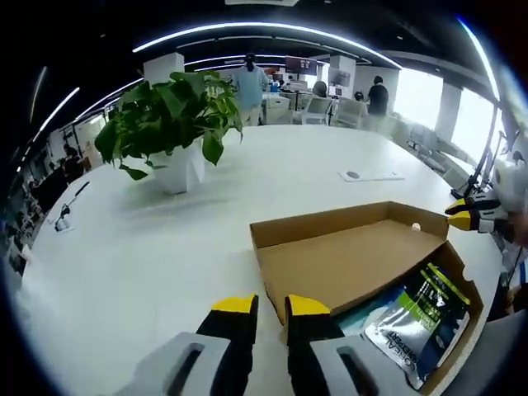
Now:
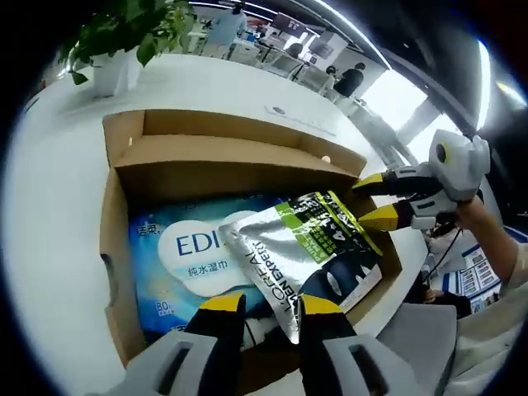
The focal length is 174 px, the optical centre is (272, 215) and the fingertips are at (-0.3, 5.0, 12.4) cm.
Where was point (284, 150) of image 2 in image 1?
[380, 230]
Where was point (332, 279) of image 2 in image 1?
[439, 338]
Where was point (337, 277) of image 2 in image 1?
[441, 336]
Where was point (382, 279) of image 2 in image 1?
[470, 319]
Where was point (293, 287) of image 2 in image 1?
[416, 354]
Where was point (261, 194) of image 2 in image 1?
[385, 290]
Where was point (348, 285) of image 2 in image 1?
[448, 338]
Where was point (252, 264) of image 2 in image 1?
[390, 348]
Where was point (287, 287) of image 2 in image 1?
[412, 355]
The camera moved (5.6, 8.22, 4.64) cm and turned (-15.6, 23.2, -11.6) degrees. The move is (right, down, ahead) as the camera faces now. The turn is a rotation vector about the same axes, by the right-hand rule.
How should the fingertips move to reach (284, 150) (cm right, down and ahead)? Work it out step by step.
Same point in image 1: (380, 230)
Lens distortion: too large to triangulate
Estimated depth ~ 27.2 cm
Right of the camera ~ 2.0 cm
Down from the camera ~ -10.7 cm
From the fingertips = (right, down, depth) - fingertips = (2.0, -10.7, 27.2) - (-0.3, 5.0, 12.4) = (2.3, -15.7, 14.8) cm
Between the fingers? no
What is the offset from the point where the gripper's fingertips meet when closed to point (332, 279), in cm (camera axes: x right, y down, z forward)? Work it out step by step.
Same point in image 1: (439, 338)
Lens distortion: too large to triangulate
Estimated depth ~ 14.7 cm
Right of the camera ~ 5.6 cm
Down from the camera ~ 5.9 cm
From the fingertips = (right, down, depth) - fingertips = (5.6, 5.9, 14.7) - (-0.3, 5.0, 12.4) = (5.9, 0.9, 2.3) cm
Between the fingers? no
